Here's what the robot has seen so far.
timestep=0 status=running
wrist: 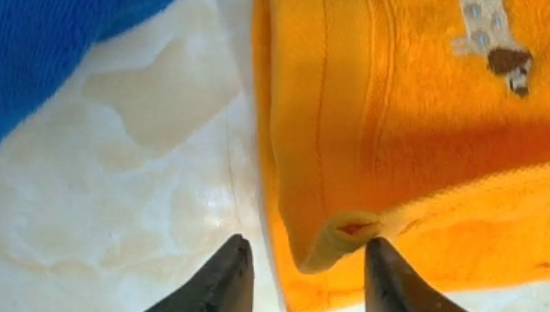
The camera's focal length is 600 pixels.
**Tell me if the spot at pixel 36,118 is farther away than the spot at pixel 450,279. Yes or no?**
No

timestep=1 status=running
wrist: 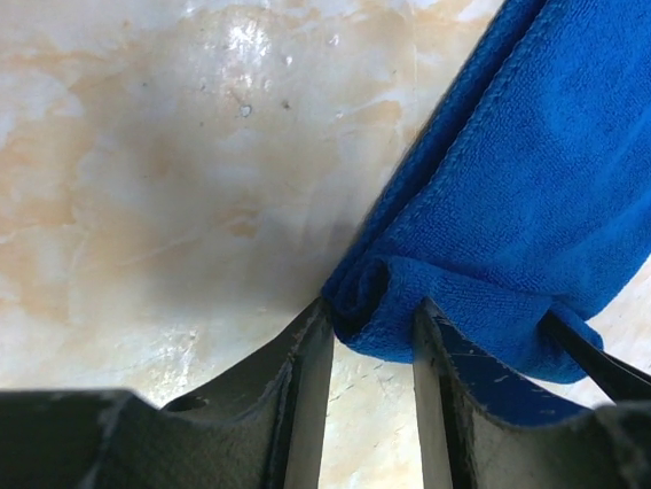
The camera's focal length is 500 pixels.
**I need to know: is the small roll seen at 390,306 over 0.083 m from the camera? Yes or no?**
Yes

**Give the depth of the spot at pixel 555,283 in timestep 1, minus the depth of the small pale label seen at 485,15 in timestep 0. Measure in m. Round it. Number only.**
0.03

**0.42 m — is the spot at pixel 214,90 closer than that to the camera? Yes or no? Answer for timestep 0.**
Yes

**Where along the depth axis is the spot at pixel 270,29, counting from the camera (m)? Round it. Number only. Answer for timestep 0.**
0.17

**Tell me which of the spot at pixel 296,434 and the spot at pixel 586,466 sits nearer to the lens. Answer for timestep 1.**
spot at pixel 586,466

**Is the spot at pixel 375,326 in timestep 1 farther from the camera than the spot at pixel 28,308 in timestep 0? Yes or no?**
No

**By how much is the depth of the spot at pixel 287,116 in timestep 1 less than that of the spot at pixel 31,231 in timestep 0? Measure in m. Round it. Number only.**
0.07

